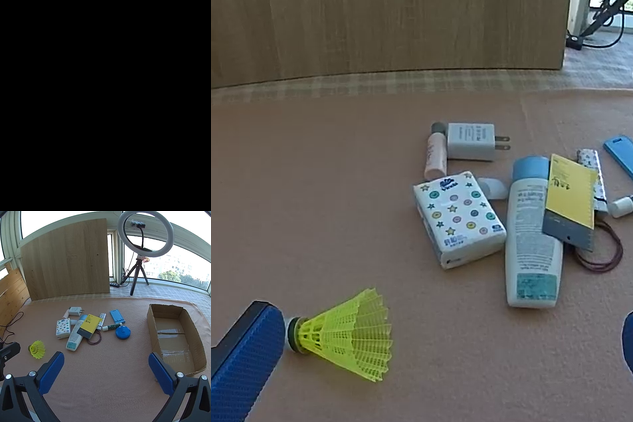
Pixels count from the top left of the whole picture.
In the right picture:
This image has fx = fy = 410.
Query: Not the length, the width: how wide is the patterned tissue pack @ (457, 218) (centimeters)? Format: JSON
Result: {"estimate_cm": 5.6}
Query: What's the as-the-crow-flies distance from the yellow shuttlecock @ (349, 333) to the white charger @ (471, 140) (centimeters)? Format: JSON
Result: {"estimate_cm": 22.5}
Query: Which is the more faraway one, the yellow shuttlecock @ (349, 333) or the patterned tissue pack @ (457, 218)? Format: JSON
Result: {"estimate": "patterned tissue pack"}
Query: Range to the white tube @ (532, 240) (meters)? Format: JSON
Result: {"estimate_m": 0.314}
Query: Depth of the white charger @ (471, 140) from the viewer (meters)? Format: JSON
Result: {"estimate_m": 0.393}
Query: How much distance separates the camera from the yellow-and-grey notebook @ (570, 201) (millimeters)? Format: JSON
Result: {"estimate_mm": 346}
